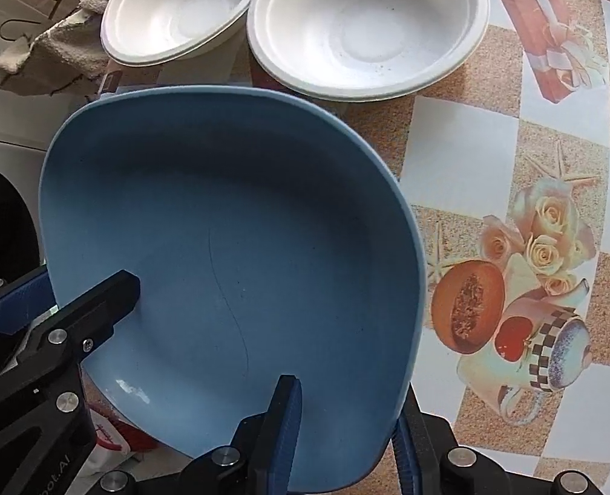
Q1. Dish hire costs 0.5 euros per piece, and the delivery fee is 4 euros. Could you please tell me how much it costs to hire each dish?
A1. Each dish costs 0.5 euros to hire.

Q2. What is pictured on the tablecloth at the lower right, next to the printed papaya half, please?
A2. A printed cup

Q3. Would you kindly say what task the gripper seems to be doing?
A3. Holding or moving a blue dish

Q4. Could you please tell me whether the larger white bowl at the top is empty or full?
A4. Empty

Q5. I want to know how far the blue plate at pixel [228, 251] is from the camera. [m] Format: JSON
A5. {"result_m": 0.122}

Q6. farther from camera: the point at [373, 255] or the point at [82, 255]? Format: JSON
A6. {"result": "point at [82, 255]"}

